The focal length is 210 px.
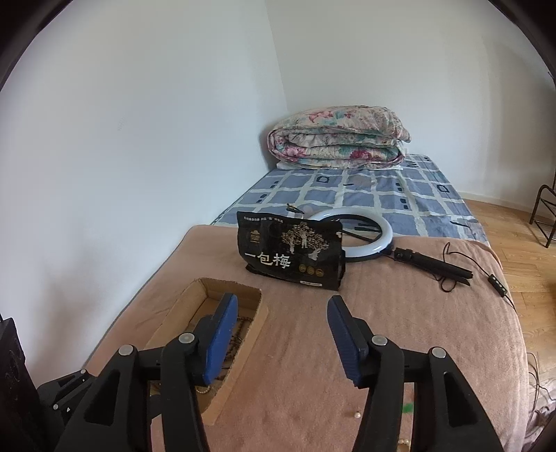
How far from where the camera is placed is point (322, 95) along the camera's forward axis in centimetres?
122.7

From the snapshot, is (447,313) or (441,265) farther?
(441,265)

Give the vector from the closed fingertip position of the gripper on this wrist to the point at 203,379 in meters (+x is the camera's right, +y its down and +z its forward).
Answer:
(-0.029, 0.015, -0.065)

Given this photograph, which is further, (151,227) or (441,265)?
(151,227)

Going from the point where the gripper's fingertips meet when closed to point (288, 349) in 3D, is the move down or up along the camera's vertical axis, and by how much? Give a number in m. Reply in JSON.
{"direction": "down", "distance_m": 0.152}

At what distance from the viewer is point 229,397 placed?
0.899 feet

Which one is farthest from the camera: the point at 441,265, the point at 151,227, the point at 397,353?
the point at 151,227

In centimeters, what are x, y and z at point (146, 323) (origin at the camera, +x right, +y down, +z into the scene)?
(-32.0, 19.9, 41.6)

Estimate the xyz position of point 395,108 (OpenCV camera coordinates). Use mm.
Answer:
(792, -905, 1093)

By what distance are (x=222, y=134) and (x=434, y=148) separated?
1408 millimetres

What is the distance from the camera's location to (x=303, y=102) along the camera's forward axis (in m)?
1.304

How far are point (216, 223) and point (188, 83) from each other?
55.6 cm

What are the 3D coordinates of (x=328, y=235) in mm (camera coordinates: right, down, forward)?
(91, -11, 388)

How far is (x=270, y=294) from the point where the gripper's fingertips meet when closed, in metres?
0.333

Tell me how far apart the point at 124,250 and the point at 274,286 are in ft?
1.390

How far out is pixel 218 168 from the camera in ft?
2.678

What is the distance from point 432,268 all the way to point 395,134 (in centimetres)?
73.6

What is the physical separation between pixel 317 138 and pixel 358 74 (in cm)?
68.0

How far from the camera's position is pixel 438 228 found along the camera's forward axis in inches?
20.96

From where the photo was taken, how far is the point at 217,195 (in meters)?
0.837

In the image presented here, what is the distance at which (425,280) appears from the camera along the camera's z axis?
1.282ft

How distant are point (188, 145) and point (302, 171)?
2.098 ft

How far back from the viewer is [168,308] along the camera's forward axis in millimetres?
452

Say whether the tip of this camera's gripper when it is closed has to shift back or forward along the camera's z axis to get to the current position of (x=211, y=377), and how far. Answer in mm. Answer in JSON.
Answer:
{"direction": "back", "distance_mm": 61}

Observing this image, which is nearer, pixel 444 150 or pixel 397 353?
pixel 397 353

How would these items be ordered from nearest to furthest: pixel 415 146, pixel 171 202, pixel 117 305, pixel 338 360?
pixel 338 360 → pixel 117 305 → pixel 171 202 → pixel 415 146

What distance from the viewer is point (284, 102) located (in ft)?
4.298
